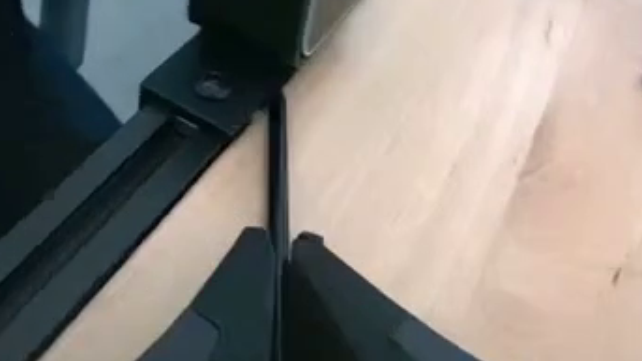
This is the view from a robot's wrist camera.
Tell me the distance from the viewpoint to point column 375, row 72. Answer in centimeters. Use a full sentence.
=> By my estimate, point column 375, row 72 is 13.6 cm from the camera.
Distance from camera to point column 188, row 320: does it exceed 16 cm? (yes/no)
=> no
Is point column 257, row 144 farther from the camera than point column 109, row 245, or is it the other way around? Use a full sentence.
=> Of point column 257, row 144 and point column 109, row 245, the more distant from the viewpoint is point column 257, row 144.
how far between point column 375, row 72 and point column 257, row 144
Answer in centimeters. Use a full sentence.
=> The segment joining point column 375, row 72 and point column 257, row 144 has a length of 3.5 cm.
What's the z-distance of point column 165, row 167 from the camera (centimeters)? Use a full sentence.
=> The z-distance from the camera to point column 165, row 167 is 10.6 cm.
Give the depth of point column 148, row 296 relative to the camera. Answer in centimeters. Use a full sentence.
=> The distance between the lens and point column 148, row 296 is 9.2 cm.
